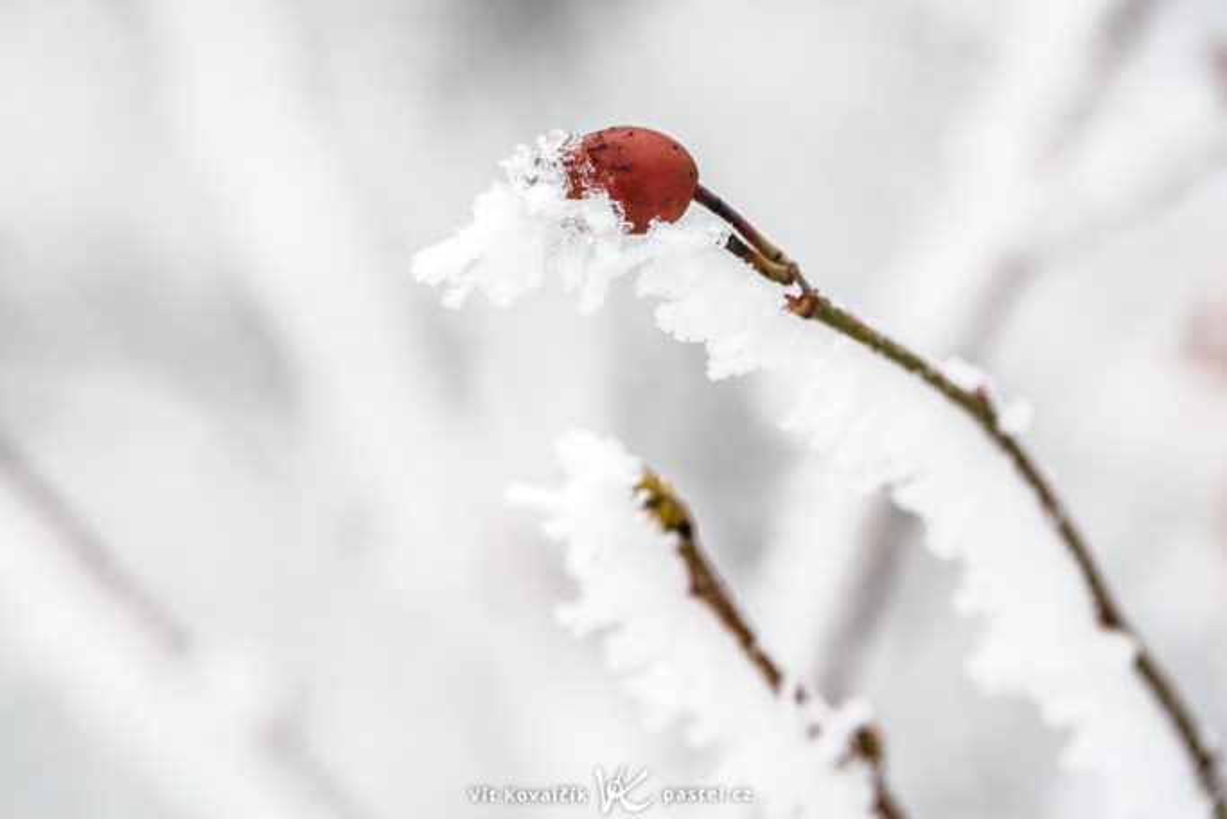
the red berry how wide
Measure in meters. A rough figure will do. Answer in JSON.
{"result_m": 0.01}

